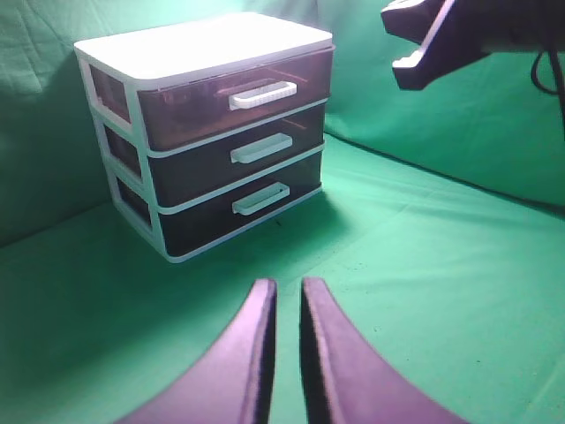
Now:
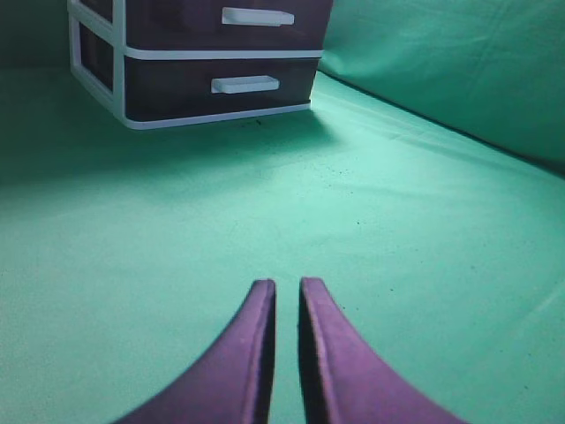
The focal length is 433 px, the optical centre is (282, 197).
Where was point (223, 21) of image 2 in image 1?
[233, 161]
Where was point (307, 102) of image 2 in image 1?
[319, 185]
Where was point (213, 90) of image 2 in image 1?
[234, 211]
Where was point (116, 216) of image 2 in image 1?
[177, 372]
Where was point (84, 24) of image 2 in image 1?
[119, 178]
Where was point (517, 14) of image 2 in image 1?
[497, 83]
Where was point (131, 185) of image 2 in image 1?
[183, 332]
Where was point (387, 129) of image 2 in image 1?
[395, 198]
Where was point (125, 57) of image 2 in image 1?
[159, 214]
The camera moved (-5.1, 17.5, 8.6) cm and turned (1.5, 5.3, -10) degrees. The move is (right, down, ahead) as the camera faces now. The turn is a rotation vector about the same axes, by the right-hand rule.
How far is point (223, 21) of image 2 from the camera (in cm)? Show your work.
Match in image 1: (233, 161)
Lens distortion: small
Without the rotation = (233, 161) rotated by (-1.5, -5.3, 10) degrees = (198, 160)
Parallax in y = 160 − 21 = 139 px
Pixels from centre = 160 − 197 = -37 px
Depth = (focal length × move down − pixels from centre × move ahead) ÷ parallax = (433 × 17.5 − (-37) × 8.6) ÷ 139 = (7577.5 − (-318.2)) ÷ 139 = 7895.7 ÷ 139 = 56.8 cm
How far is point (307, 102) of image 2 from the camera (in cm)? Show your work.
Match in image 1: (319, 185)
Lens distortion: small
Without the rotation = (319, 185) rotated by (-1.5, -5.3, 10) degrees = (280, 199)
Parallax in y = 199 − 102 = 97 px
Pixels from centre = 199 − 197 = 2 px
Depth = (focal length × move down − pixels from centre × move ahead) ÷ parallax = (433 × 17.5 − 2 × 8.6) ÷ 97 = (7577.5 − 17.2) ÷ 97 = 7560.3 ÷ 97 = 77.9 cm
